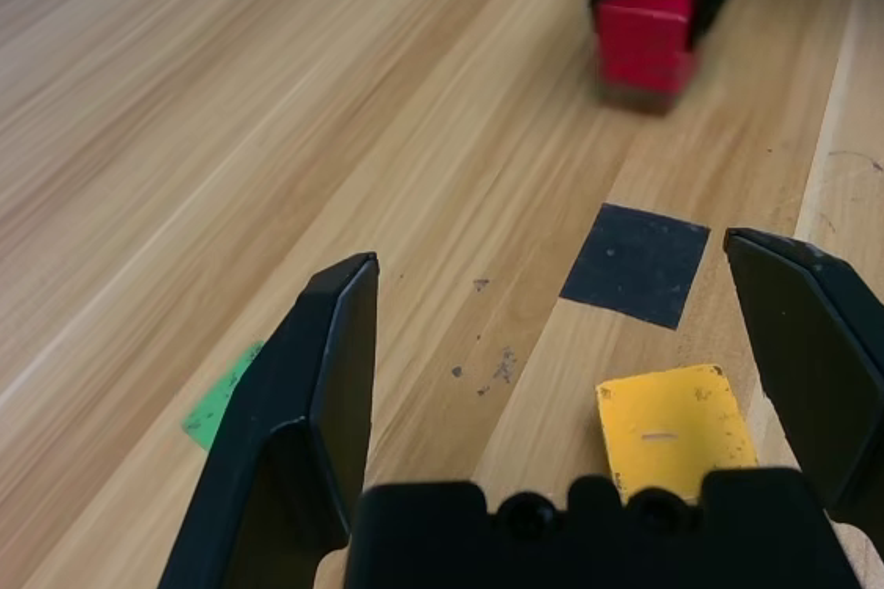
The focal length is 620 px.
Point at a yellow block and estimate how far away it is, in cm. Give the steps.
Location: (669, 428)
Endpoints: (606, 449), (747, 424)
Span in pixels = √((747 - 606)² + (449 - 424)²) = 143 px
True span ≈ 4.1 cm
Distance = focal length · true span / span in pixels = 620 · 4.1 / 143 = 17.8 cm
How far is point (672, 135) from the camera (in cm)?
31.0
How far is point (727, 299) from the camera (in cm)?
24.8
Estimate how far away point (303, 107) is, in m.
0.37
